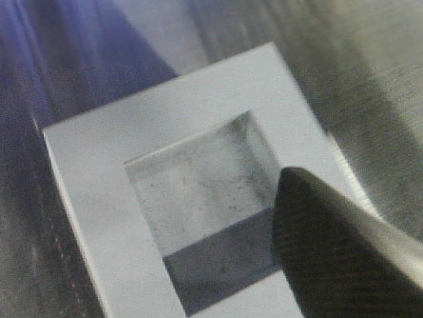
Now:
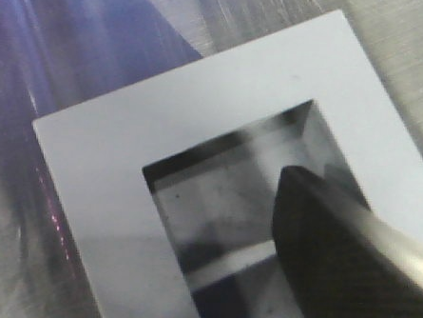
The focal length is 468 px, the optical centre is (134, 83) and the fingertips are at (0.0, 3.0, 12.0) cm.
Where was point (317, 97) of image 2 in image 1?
[253, 108]
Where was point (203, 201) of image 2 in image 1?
[172, 189]
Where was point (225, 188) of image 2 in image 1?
[188, 179]
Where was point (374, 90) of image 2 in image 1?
[296, 103]
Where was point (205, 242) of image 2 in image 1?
[173, 219]
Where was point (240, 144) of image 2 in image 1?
[199, 145]
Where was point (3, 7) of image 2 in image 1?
[13, 43]
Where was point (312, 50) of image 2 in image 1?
[250, 73]
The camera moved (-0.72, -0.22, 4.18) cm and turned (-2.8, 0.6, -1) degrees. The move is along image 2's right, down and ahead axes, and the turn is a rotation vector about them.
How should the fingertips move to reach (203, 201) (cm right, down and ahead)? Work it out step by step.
Match in image 1: (172, 189)
Lens distortion: small
Corrected for the turn = (172, 189) rotated by (2.8, -0.6, 1) degrees = (165, 166)
Disparity in x = 165 - 203 = -38 px
Pixels from centre = 165 - 134 = 31 px
Depth = (focal length · move right - pixels from centre · move ahead) / disparity = (468 · (-0.72) - 31 · 4.18) / (-38) = (-336.96 - 129.58) / (-38) = -466.54 / (-38) = 12.3 cm
Right of the camera = (x - centre x) · depth / focal length = (203 - 134) · 12.3 / 468 = 1.8 cm
Down from the camera = (y - centre y) · depth / focal length = (201 - 83) · 12.3 / 468 = 3.1 cm
Offset = (right, down, depth) - fingertips = (1.8, 3.1, 12.3) - (0.0, 3.0, 12.0) = (1.8, 0.1, 0.3) cm
If I closed now, would that point be between the fingertips? yes
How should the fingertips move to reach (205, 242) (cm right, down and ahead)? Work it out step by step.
Match in image 1: (173, 219)
Lens distortion: small
Corrected for the turn = (173, 219) rotated by (2.8, -0.6, 1) degrees = (165, 195)
Disparity in y = 195 - 242 = -47 px
Pixels from centre = 195 - 83 = 112 px
Depth = (focal length · move down - pixels from centre · move ahead) / disparity = (468 · (-0.22) - 112 · 4.18) / (-47) = (-102.96 - 468.16) / (-47) = -571.12 / (-47) = 12.2 cm
Right of the camera = (x - centre x) · depth / focal length = (205 - 134) · 12.2 / 468 = 1.9 cm
Down from the camera = (y - centre y) · depth / focal length = (242 - 83) · 12.2 / 468 = 4.1 cm
Offset = (right, down, depth) - fingertips = (1.9, 4.1, 12.2) - (0.0, 3.0, 12.0) = (1.9, 1.1, 0.2) cm
If I closed now, would that point be between the fingertips? yes
